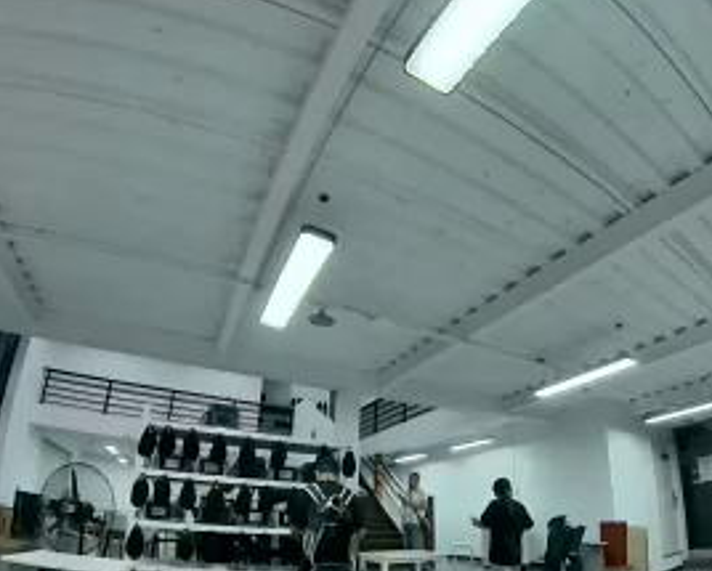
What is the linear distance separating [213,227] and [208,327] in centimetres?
155.6

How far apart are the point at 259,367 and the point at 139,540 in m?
2.089

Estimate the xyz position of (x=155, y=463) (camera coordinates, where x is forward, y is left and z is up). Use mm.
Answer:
(2990, 1721, -1395)

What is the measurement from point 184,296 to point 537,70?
3.001 metres

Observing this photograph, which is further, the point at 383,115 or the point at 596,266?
the point at 596,266

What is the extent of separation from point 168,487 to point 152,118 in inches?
106.06

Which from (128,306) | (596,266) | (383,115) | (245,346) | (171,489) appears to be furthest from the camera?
(245,346)

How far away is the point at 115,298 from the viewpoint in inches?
135.18

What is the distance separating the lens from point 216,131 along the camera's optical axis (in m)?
2.033

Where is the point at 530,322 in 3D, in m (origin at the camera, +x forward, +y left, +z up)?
(3.440, -1.574, -0.293)

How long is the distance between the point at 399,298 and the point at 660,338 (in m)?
2.794

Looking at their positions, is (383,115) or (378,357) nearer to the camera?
(383,115)

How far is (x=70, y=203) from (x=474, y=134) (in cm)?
245.4

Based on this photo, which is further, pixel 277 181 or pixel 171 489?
pixel 171 489

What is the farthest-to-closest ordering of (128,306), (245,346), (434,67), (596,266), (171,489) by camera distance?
(245,346) > (128,306) > (171,489) > (596,266) > (434,67)

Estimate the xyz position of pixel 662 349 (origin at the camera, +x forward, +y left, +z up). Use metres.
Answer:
(3.435, -3.170, -0.513)

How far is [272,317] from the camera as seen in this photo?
292.7 centimetres

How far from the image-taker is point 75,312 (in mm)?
3655

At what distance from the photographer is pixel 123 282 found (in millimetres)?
3233

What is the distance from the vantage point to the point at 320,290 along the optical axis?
3.263 meters

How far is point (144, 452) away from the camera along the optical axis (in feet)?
9.750

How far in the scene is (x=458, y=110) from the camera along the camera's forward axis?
1.868 metres

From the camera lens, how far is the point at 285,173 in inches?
80.02
